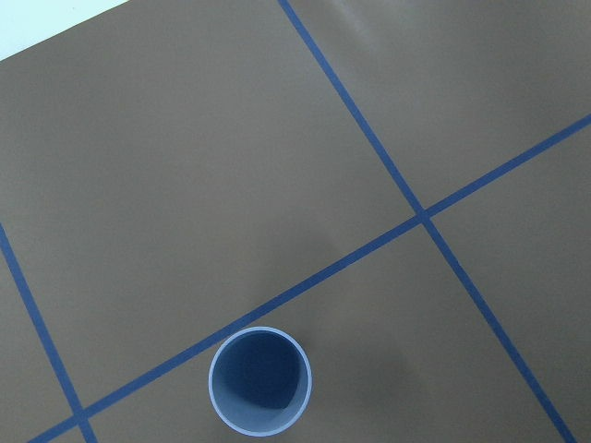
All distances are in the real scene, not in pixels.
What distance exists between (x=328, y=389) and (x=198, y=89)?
1.167 feet

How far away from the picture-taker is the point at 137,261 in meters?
0.451

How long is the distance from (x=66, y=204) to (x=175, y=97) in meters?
0.168

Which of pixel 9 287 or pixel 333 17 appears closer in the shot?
pixel 9 287

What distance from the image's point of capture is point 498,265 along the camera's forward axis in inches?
17.86

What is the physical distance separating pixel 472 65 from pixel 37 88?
0.505 m

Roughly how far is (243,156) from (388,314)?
0.755 ft

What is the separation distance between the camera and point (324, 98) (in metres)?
0.493

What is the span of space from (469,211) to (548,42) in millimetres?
239

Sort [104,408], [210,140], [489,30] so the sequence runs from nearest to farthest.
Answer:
[104,408] → [210,140] → [489,30]

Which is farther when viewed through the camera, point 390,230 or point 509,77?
point 509,77

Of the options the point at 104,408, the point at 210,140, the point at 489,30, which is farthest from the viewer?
the point at 489,30

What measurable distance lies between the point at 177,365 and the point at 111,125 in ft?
0.893

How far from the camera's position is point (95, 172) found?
1.546 feet

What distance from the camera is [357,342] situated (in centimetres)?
43.5

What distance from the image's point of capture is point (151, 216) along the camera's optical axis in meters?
0.461

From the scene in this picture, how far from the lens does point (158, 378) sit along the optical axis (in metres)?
0.426

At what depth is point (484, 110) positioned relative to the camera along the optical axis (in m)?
0.492

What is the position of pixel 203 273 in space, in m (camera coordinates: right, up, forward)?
(-0.096, -0.052, 0.449)

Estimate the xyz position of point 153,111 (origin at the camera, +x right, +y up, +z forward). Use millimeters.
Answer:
(-161, 128, 487)

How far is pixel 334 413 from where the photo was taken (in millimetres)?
421

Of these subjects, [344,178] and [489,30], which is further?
[489,30]

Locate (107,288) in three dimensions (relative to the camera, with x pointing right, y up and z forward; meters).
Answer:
(-0.195, -0.067, 0.444)
